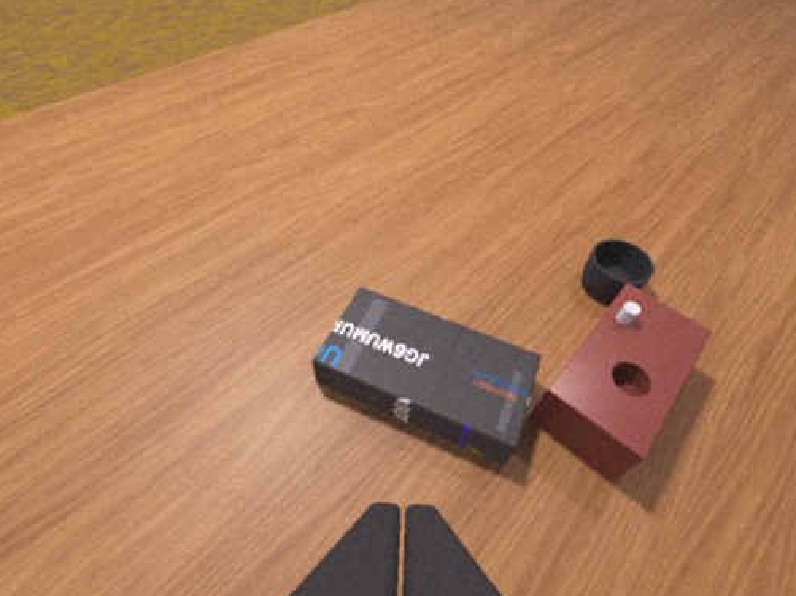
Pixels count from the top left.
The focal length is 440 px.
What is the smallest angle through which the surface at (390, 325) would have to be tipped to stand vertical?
About 90 degrees.

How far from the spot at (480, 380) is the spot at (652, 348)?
About 3 inches.

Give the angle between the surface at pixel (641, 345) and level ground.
About 0 degrees.

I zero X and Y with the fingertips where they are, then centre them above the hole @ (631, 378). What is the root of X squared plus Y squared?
About 5 inches.

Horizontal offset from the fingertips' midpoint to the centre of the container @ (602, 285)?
About 8 inches.

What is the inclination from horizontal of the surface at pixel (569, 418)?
About 90 degrees.

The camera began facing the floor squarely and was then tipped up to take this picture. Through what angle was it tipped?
About 38 degrees.

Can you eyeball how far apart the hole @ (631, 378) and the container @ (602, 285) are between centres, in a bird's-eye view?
About 3 inches.

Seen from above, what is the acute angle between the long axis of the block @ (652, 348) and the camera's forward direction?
About 38 degrees.

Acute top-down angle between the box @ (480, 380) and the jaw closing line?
About 21 degrees.

